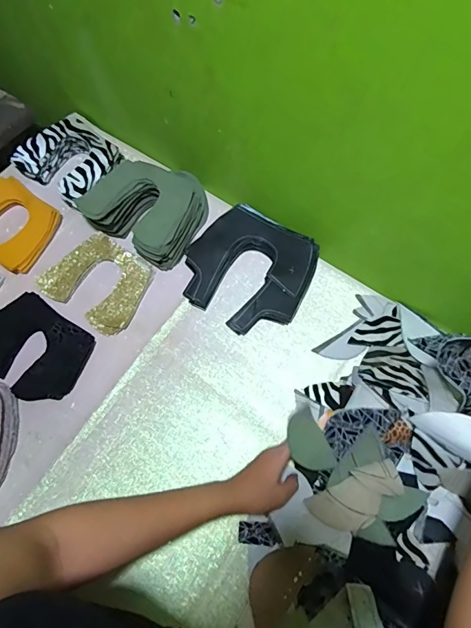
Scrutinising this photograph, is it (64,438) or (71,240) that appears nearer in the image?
(64,438)

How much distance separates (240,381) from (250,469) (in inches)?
5.36

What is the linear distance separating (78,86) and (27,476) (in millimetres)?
669

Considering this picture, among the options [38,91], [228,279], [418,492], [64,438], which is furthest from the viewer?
[38,91]

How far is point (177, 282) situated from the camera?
0.675m

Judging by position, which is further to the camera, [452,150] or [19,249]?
[19,249]

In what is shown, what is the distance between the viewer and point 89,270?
68.9 centimetres

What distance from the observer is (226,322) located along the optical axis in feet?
2.115

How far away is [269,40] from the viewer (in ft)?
1.530

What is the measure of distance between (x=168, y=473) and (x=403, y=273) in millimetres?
441

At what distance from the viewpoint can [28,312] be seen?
64.1 cm

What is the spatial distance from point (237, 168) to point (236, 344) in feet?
0.889

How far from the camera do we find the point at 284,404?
23.72 inches

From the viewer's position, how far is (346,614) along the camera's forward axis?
1.560ft

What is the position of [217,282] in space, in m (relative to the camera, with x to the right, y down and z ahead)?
(-0.029, -0.050, 0.673)

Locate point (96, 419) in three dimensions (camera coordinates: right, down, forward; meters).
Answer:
(-0.198, 0.150, 0.599)

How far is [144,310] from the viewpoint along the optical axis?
2.161ft

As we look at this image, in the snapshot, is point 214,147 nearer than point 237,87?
No

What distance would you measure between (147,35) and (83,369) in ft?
1.542

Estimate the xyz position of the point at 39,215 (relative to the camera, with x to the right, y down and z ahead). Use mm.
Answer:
(-329, -166, 707)

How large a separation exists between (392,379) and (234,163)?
15.48 inches

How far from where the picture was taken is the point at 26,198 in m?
0.728

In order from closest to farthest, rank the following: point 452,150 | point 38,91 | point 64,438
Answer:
point 452,150
point 64,438
point 38,91
